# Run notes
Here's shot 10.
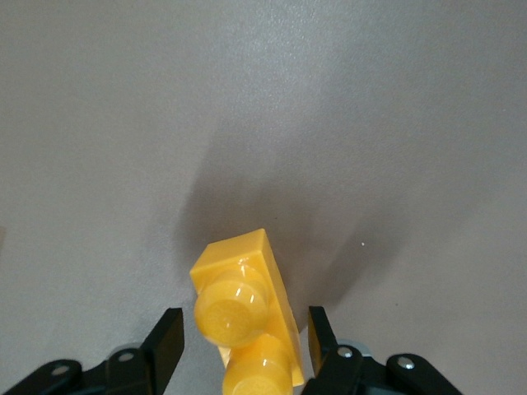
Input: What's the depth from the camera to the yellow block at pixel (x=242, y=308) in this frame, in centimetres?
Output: 10.7 centimeters.
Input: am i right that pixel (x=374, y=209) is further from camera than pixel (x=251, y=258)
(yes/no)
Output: Yes.
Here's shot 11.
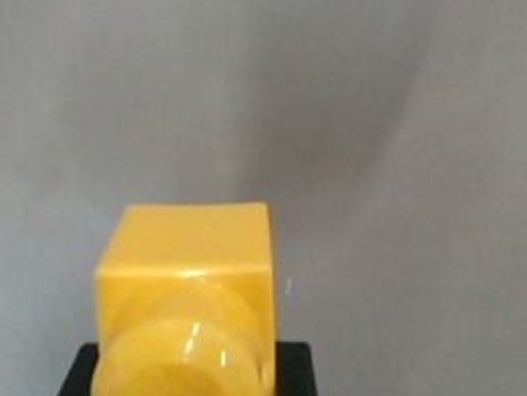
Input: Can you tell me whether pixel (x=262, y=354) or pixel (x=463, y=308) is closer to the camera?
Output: Pixel (x=262, y=354).
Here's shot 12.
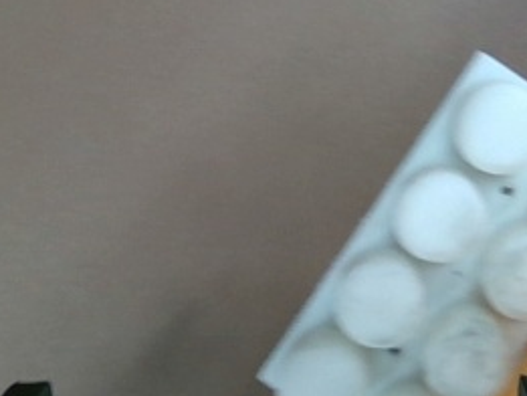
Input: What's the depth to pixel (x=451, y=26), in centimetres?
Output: 23.5 centimeters.
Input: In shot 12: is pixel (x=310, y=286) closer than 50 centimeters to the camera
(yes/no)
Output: Yes.
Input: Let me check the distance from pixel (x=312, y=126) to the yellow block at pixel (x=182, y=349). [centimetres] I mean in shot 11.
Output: 12.2 centimeters.
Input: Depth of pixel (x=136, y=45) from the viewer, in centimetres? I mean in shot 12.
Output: 25.2 centimeters.
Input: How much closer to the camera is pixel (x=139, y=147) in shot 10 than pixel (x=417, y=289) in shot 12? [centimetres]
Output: 7.9 centimeters.
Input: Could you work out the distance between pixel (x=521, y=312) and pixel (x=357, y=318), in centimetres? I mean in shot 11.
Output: 5.1 centimeters.
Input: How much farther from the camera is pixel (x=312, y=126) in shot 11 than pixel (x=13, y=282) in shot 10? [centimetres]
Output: 6.1 centimeters.
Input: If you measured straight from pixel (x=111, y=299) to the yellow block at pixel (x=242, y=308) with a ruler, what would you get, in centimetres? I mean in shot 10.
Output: 9.7 centimeters.
